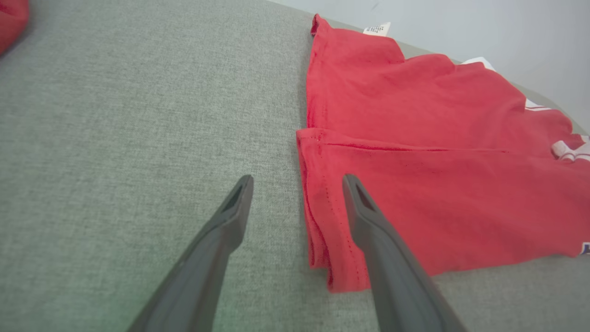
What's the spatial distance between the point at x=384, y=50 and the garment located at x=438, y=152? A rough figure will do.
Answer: Roughly 12 centimetres
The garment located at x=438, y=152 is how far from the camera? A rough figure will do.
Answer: Roughly 17 centimetres
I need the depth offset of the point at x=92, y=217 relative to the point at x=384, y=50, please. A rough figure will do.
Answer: Roughly -12 centimetres
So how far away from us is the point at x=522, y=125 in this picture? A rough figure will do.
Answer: Roughly 22 centimetres
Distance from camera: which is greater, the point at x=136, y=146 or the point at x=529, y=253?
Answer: The point at x=529, y=253
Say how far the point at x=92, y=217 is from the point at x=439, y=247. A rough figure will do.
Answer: Roughly 19 centimetres
